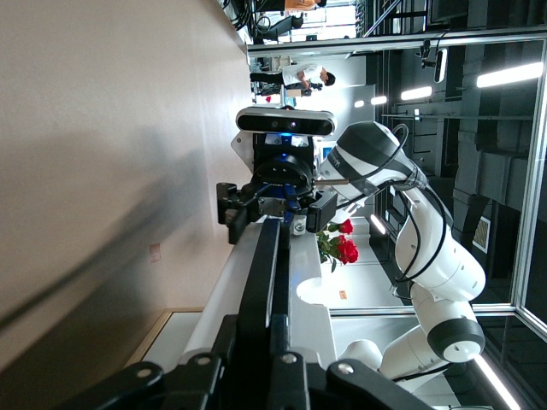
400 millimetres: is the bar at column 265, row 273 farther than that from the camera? No
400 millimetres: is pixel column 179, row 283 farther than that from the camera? Yes
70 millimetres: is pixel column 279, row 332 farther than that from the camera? Yes
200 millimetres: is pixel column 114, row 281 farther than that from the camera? Yes
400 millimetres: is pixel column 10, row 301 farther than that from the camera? No
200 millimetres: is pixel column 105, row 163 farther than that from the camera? Yes
